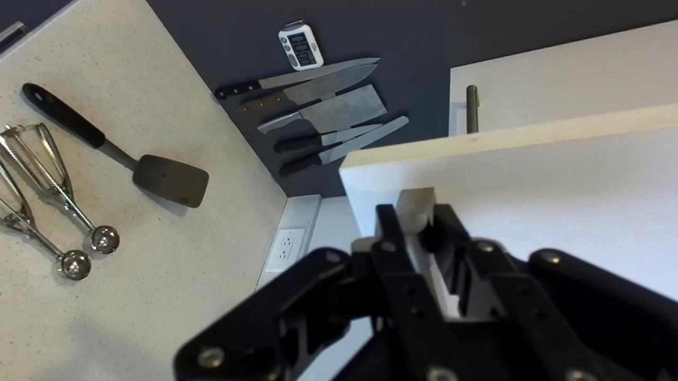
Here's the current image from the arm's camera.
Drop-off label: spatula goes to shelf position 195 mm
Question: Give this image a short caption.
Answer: A robotic gripper at a white kitchen cabinet.

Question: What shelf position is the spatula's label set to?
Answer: The label says 195 mm.

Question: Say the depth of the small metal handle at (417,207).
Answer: Its depth is about 0.177 m.

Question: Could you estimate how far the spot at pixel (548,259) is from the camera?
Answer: 0.120 m from the camera.

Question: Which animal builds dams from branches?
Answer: The beaver.

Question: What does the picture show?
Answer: A black gripper grasps part of a white cabinet beside a counter with utensils and a dark surface with knives.

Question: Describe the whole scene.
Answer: A black robotic gripper is holding onto a white cabinet door or drawer front in a kitchen. Several knives and a small white digital timer are on a dark surface behind it. On the pale speckled counter to the left are a black spatula and two metal scoops.

